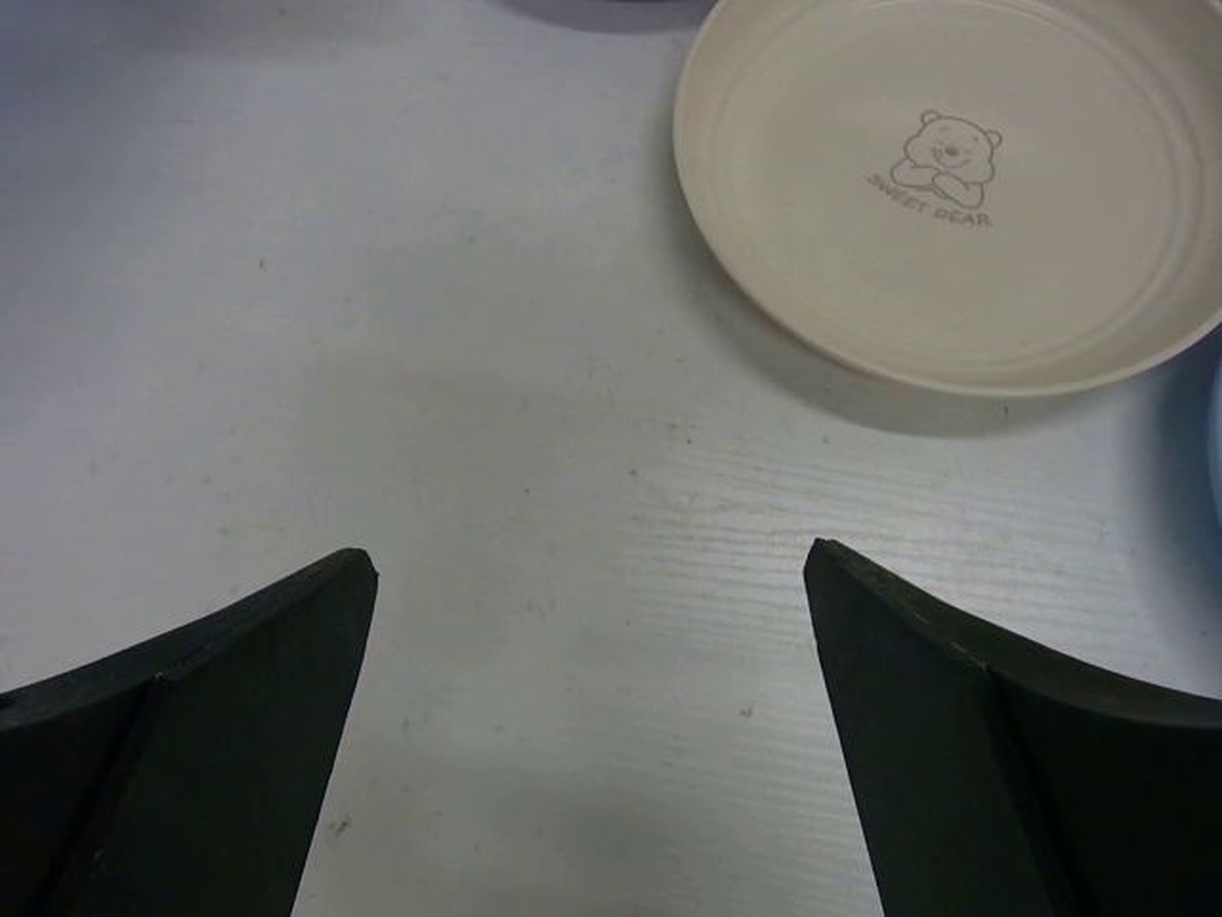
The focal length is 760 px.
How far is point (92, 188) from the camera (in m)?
0.299
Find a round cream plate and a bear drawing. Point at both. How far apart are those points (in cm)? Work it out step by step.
Round cream plate: at (965, 191), depth ~ 27.0 cm
Bear drawing: at (948, 153), depth ~ 27.5 cm
Difference in the image plane ~ 1.6 cm
Depth difference = 27.5 - 27.0 = 0.5 cm
Distance = sqrt(difference in the image plane**2 + depth difference**2) = sqrt(1.6**2 + 0.5**2) = 1.7 cm
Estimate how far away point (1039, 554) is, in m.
0.233
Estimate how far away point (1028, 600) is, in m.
0.230
